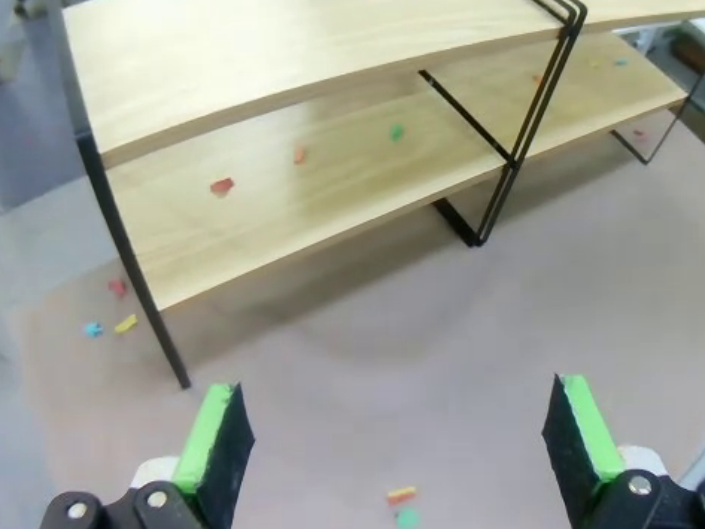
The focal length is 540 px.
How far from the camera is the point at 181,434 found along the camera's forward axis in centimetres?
53.8

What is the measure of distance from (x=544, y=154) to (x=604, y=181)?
28.0 centimetres

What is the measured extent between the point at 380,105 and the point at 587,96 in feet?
0.98

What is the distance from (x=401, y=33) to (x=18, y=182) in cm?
178.5

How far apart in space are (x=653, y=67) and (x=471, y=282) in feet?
1.58

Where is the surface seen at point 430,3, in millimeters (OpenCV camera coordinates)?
(61, -217, 411)

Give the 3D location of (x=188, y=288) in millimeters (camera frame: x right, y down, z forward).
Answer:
(-142, 21, 454)

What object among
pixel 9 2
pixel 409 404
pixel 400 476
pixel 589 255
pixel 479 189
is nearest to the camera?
pixel 400 476

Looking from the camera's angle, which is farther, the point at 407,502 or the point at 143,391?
the point at 143,391

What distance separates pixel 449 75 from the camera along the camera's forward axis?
0.66 m

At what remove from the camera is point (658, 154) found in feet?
2.84

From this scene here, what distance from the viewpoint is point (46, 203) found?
5.189 feet

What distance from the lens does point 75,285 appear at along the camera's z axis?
0.62 meters

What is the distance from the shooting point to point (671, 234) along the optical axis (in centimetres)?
75.7

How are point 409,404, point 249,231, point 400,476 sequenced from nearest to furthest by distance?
point 249,231 < point 400,476 < point 409,404

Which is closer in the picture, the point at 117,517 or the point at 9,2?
the point at 117,517

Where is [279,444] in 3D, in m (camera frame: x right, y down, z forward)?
(-0.079, 0.188, 0.544)

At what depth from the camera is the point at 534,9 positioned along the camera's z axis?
424mm

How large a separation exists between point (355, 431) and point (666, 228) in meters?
0.59

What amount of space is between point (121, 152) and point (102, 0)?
19.1 centimetres

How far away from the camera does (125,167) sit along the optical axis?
530 mm

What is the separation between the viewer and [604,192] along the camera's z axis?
0.79 m

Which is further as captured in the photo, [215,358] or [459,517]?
[215,358]
